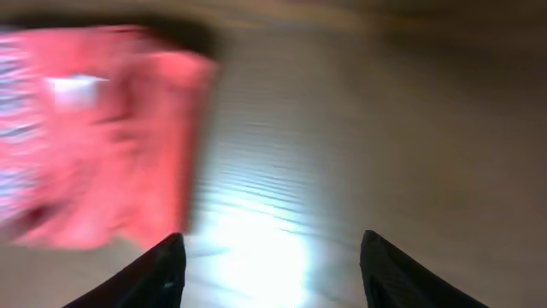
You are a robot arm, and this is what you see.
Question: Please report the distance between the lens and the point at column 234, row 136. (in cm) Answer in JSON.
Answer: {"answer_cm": 24.4}

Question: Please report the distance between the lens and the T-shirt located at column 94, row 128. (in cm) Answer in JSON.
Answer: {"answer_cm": 22.5}

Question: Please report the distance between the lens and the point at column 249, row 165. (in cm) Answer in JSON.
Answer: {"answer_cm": 24.5}

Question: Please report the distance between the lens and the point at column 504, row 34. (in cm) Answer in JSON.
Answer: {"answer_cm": 18.7}

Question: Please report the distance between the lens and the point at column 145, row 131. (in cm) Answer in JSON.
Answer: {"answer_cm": 22.4}

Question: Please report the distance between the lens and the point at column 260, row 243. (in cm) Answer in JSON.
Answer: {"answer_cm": 25.5}

